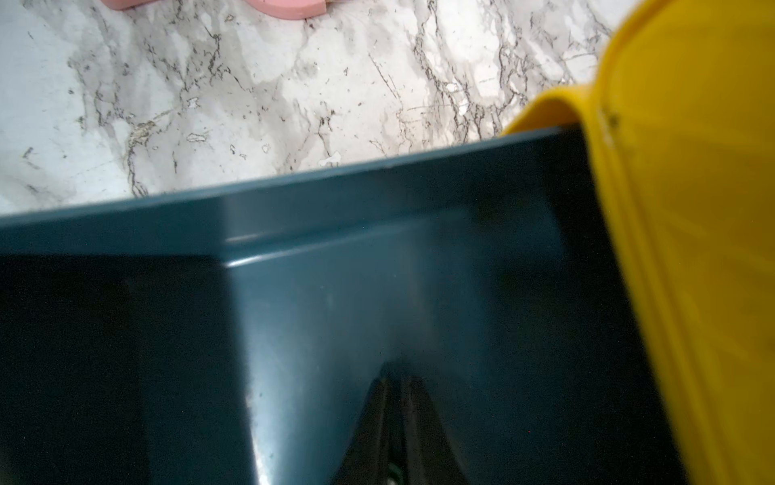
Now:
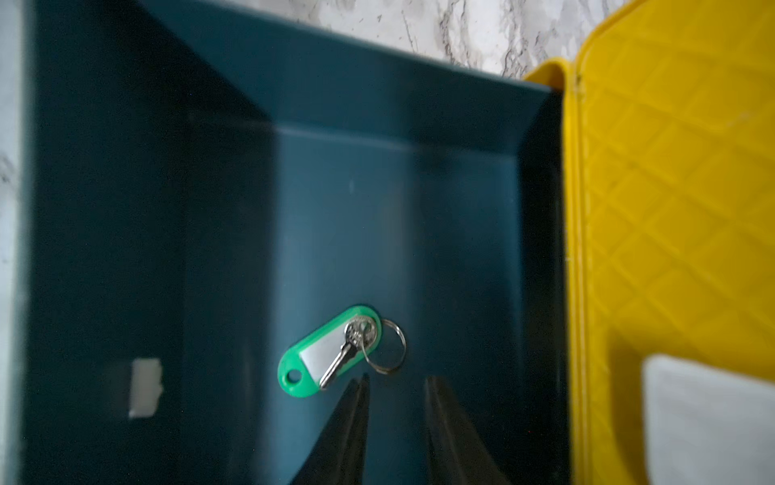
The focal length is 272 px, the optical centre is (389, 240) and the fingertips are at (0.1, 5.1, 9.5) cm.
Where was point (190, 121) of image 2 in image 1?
[128, 287]
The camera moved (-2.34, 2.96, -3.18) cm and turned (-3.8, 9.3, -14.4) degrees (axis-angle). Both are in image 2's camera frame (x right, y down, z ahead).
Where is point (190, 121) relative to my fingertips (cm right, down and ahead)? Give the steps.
In image 1: (128, 287)
Lens distortion: small
Corrected for the turn = (128, 287) rotated by (3.8, -9.3, 14.4) degrees = (25, 191)
Parallax in x = 25 - 190 = -165 px
Pixels from centre = 25 - 389 = -364 px
Depth = (focal length * move right - pixels from centre * move ahead) / parallax = (272 * (-2.34) - (-364) * (-3.18)) / (-165) = (-636.48 - 1157.52) / (-165) = -1794 / (-165) = 10.9 cm
Right of the camera ~ -8.0 cm
Down from the camera ~ -4.5 cm
Offset = (right, down, depth) - fingertips = (-8.0, -4.5, 10.9) - (0.1, 5.1, 9.5) = (-8.1, -9.6, 1.4) cm
Between the fingers? no
